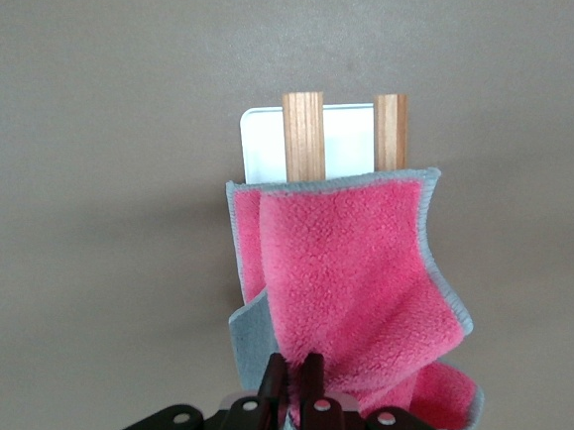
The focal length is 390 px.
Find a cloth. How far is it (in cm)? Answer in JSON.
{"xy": [358, 293], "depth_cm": 15.7}
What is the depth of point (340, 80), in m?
0.26
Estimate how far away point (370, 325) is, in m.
0.16
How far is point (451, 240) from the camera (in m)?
0.29
